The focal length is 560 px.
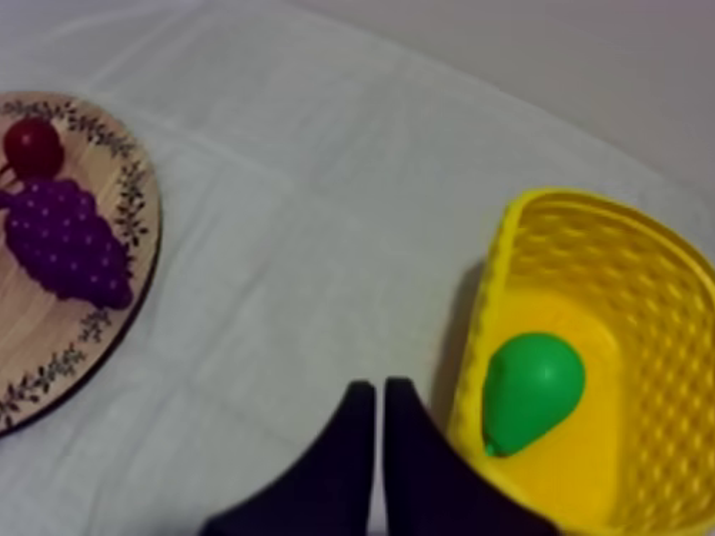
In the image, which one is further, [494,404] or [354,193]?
[354,193]

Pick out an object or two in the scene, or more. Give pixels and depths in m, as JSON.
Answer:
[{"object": "green pear", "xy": [533, 388], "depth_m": 0.312}, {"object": "yellow basket", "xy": [662, 328], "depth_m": 0.358}]

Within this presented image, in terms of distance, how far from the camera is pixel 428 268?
1.300 ft

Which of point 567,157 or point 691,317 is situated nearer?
point 691,317

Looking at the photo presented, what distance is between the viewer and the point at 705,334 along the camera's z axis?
1.051ft

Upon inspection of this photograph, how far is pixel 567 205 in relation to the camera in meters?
0.330

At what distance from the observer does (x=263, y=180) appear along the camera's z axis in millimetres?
411

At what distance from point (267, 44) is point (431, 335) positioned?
32.1 cm

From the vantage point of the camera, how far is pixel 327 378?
13.35 inches

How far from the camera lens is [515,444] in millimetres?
319

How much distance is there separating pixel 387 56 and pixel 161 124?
23.1cm

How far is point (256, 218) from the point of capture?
392 millimetres

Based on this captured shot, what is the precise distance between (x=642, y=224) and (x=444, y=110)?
0.224 m

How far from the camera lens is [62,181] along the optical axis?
1.050ft

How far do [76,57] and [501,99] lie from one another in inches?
16.36

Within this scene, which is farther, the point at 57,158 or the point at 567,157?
the point at 567,157

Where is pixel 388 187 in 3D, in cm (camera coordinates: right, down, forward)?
(2.4, -6.3, 43.0)

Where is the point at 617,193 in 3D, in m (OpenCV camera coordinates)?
(0.244, -0.072, 0.481)
